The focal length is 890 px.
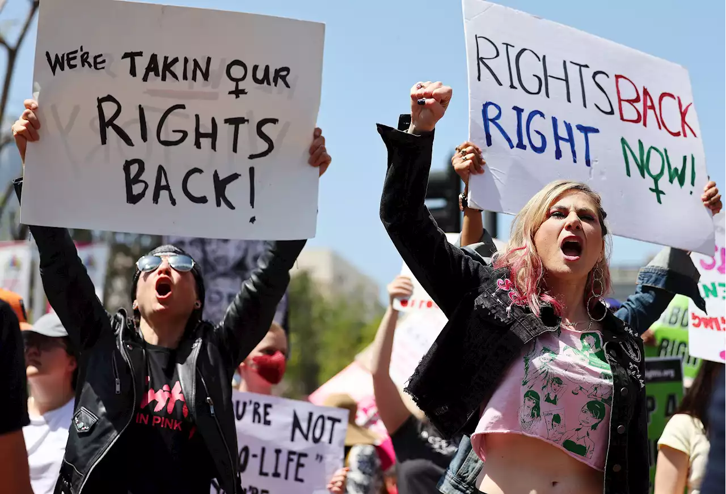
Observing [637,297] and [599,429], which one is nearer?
[599,429]

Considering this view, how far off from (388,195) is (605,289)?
77 cm

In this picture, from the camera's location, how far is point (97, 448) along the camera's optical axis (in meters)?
2.98

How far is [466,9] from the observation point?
3.73 m

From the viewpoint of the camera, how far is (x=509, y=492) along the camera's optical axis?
2.39 metres

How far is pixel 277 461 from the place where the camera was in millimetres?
4699

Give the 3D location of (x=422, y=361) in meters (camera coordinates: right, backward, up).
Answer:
(0.17, -2.56, -0.33)

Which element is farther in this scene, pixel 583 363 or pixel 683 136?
pixel 683 136

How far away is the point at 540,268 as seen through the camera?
2604 millimetres

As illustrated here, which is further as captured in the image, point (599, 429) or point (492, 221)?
point (492, 221)

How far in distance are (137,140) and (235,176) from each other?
0.41m

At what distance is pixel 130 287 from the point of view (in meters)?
3.63

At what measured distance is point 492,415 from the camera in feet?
7.98

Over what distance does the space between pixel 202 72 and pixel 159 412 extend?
1.39 meters

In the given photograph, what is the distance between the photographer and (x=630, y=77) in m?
4.23

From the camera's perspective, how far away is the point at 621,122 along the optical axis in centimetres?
413

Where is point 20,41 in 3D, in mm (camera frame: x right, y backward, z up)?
(-4918, -12695, 2949)

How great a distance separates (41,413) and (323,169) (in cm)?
183

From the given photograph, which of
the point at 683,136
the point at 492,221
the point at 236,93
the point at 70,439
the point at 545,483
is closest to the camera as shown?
the point at 545,483

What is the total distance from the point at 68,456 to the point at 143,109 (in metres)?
1.38

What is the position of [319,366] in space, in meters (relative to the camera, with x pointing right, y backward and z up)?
(-2.64, -53.16, -7.20)

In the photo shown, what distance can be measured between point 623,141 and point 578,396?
1992mm

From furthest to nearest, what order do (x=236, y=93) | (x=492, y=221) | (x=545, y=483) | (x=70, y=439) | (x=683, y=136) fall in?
1. (x=492, y=221)
2. (x=683, y=136)
3. (x=236, y=93)
4. (x=70, y=439)
5. (x=545, y=483)
